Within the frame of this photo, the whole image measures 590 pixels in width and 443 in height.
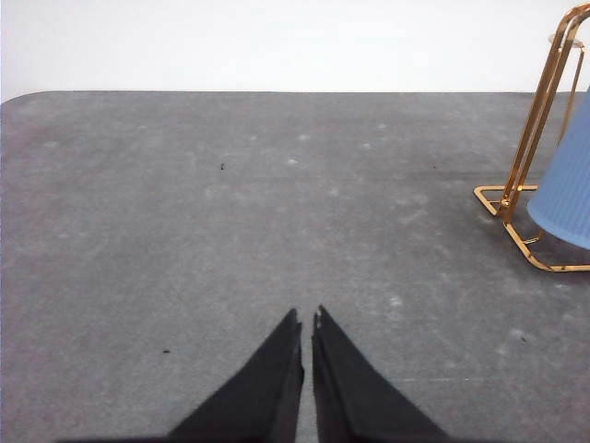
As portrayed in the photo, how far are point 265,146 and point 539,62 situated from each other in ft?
1.64

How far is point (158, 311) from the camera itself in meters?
0.28

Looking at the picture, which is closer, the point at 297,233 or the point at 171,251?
the point at 171,251

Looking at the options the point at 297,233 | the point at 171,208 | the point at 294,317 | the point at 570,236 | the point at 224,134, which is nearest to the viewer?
the point at 294,317

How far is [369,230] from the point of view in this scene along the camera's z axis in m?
0.37

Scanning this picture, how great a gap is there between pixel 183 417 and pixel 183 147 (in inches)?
14.16

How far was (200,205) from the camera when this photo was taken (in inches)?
15.64

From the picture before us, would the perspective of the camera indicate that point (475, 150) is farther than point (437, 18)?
No

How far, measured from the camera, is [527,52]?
2.251 feet

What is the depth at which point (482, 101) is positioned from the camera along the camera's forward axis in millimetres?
675

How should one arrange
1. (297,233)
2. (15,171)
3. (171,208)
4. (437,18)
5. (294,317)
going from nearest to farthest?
(294,317)
(297,233)
(171,208)
(15,171)
(437,18)

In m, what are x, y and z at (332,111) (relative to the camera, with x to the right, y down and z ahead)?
(0.038, -0.165, 0.630)

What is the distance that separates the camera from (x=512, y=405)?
22.6cm

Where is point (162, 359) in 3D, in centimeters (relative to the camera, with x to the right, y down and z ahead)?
(-8.5, 8.2, 24.9)

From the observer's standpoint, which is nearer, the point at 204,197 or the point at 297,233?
the point at 297,233

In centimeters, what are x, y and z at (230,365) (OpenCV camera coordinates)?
(-4.4, 8.5, 24.6)

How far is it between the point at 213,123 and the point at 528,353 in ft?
1.54

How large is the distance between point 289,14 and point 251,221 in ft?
1.36

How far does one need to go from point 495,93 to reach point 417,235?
0.47 meters

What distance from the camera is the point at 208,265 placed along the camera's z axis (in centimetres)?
32.3

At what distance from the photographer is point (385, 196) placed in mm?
416

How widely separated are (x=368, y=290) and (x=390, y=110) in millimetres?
409

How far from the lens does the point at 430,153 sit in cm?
50.4
